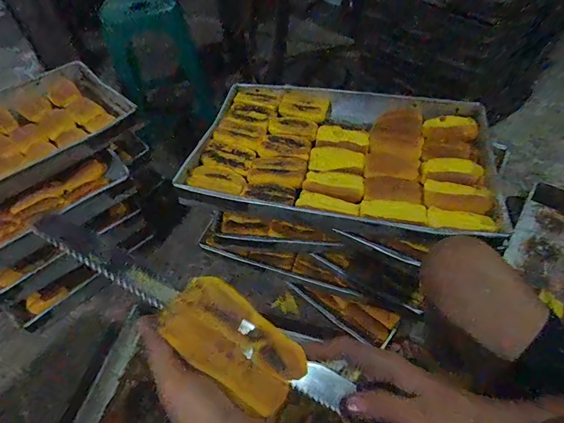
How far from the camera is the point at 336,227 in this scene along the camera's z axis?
65.4 centimetres

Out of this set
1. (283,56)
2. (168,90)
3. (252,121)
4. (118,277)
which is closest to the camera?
(118,277)

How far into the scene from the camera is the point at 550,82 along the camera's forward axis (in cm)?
83.8

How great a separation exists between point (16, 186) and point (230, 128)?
1.719ft

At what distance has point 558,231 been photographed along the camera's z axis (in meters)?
0.991

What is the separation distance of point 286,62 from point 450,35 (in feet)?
1.359

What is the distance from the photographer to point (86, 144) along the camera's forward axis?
89.1cm

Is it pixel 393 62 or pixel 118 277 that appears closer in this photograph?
pixel 118 277

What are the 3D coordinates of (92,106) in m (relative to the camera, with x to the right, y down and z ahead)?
(-0.507, -0.283, 0.929)

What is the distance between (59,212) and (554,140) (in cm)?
144.8

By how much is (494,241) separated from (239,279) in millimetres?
591

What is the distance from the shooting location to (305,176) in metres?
0.711

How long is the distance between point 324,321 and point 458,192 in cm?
43.2

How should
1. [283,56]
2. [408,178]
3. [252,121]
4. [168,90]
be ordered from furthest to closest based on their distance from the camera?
[168,90] > [283,56] > [252,121] > [408,178]

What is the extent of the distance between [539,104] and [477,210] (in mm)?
518

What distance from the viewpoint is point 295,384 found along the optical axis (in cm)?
27.7

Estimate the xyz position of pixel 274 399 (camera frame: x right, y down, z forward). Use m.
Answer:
(-0.006, 0.147, 0.270)

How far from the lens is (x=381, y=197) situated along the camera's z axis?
2.198 ft

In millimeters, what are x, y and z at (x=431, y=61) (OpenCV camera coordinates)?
(324, -326, 751)

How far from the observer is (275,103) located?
856mm

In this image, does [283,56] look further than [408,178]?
Yes

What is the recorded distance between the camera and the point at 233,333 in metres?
0.277

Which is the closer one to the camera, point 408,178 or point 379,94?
point 408,178
